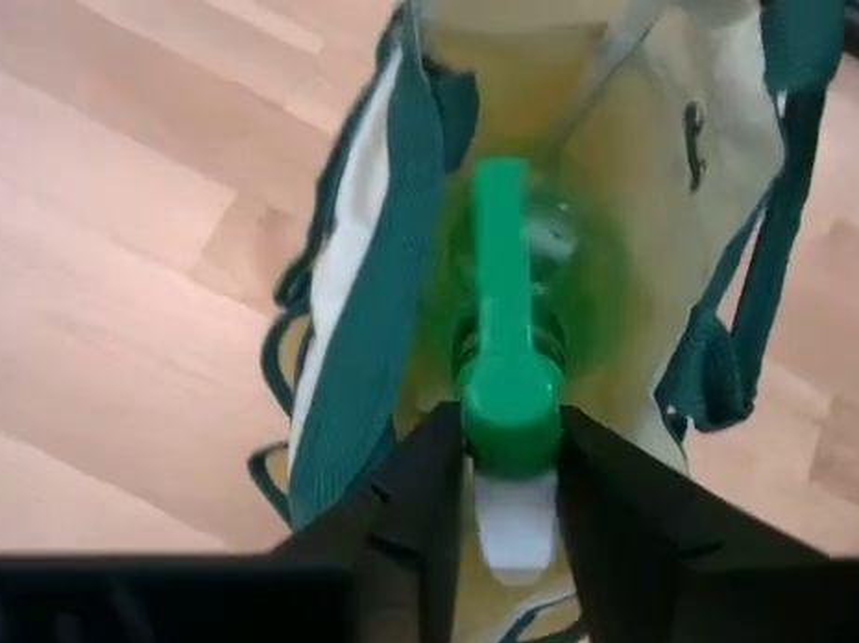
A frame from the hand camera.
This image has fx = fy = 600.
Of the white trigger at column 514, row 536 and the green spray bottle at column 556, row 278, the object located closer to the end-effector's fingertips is the white trigger.
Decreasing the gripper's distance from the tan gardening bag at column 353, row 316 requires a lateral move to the left.
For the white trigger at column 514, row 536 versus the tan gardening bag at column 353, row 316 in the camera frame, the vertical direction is down.
